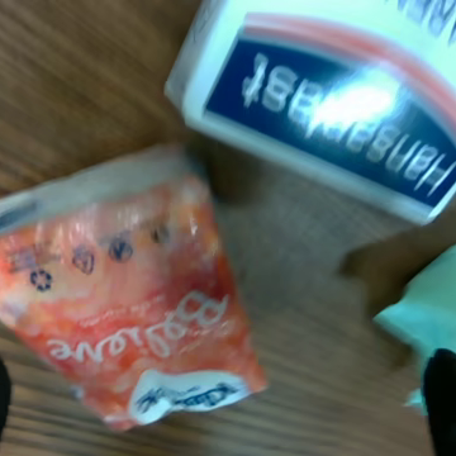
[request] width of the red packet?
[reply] 0.049 m
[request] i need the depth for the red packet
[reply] 0.083 m
